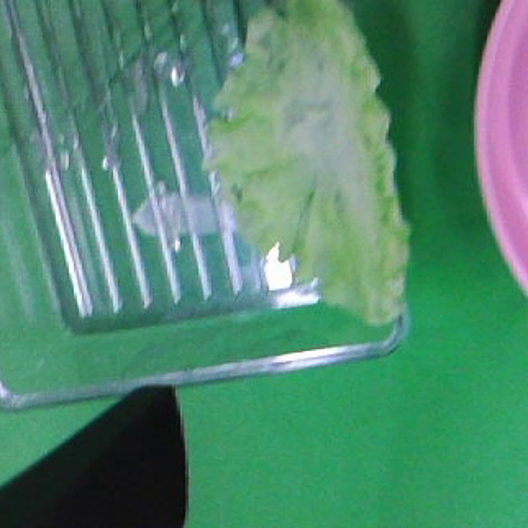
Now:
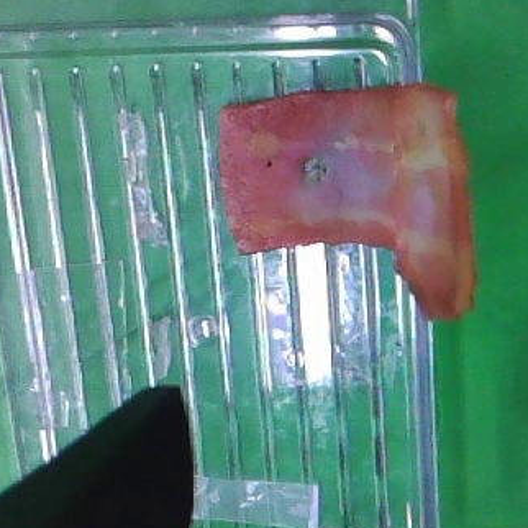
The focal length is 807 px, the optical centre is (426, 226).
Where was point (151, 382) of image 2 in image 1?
[134, 119]
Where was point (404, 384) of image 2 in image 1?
hidden
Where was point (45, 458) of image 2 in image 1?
[52, 198]
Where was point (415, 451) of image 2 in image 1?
hidden
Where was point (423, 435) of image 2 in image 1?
hidden
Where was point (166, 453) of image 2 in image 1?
on the gripper
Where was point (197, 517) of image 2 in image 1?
[185, 238]
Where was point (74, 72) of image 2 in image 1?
out of view
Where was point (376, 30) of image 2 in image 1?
out of view
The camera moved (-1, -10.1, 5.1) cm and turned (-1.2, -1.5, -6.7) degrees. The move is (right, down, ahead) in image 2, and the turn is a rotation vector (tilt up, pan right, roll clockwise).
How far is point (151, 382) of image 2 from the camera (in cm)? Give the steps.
In image 1: (134, 119)
Lens distortion: small
Without the rotation = (134, 119) rotated by (1.2, 1.5, 6.7) degrees = (172, 71)
Parallax in y = 71 - 382 = -311 px
Pixels from centre = 71 - 226 = -155 px
Depth = (focal length * move down - pixels from centre * move ahead) / parallax = (807 * (-10.1) - (-155) * 5.1) / (-311) = (-8150.7 - (-790.5)) / (-311) = -7360.2 / (-311) = 23.7 cm
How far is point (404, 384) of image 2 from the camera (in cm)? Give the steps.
In image 1: hidden, so can't triangulate
Depth ~ 23.9 cm
